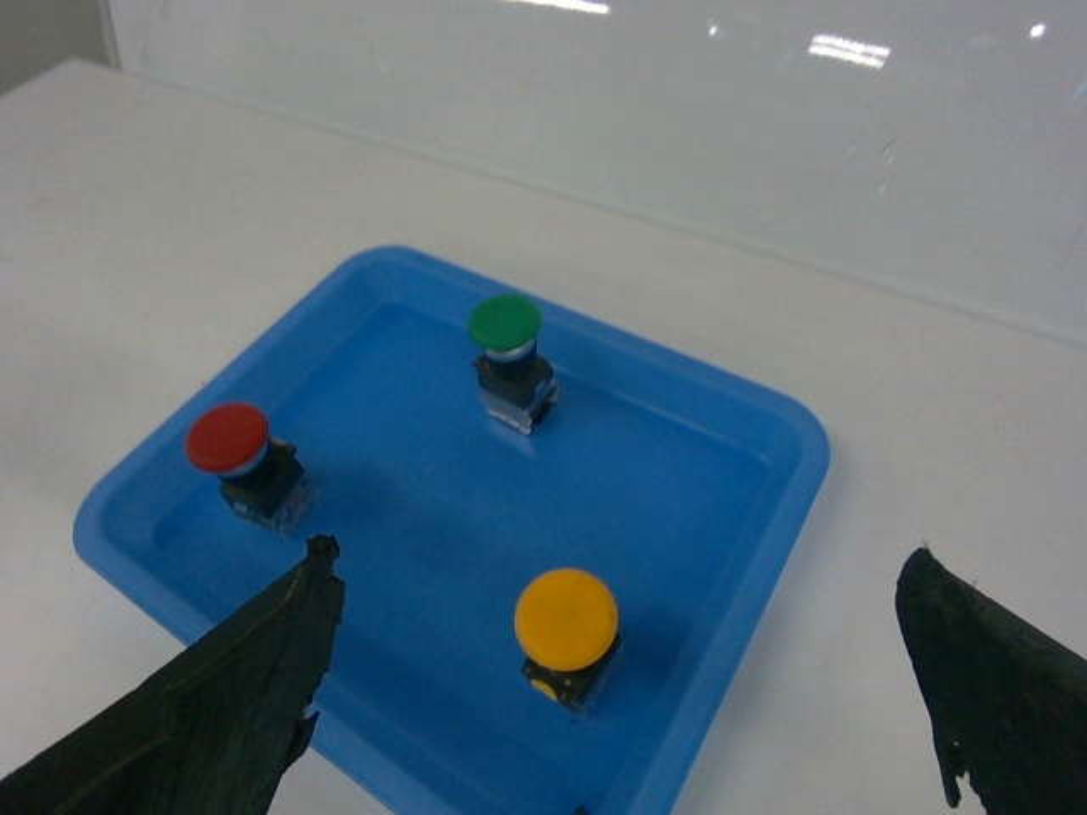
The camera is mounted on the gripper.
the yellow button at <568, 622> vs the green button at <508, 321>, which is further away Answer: The green button.
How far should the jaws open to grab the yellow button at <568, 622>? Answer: 0.037m.
